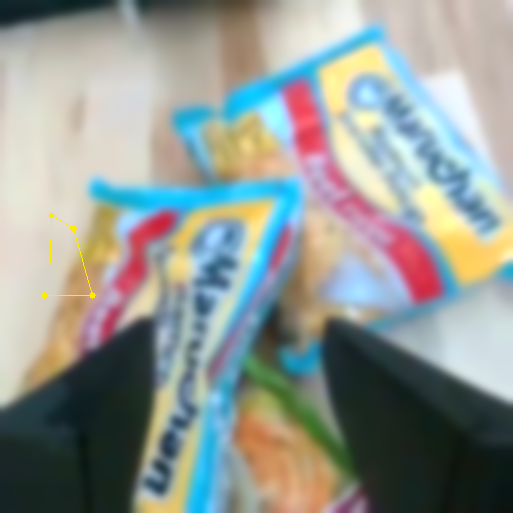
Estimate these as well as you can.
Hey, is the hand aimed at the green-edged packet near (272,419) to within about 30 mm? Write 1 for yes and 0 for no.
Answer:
0
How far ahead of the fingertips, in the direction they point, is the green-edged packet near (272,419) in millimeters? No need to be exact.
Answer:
39 mm forward.
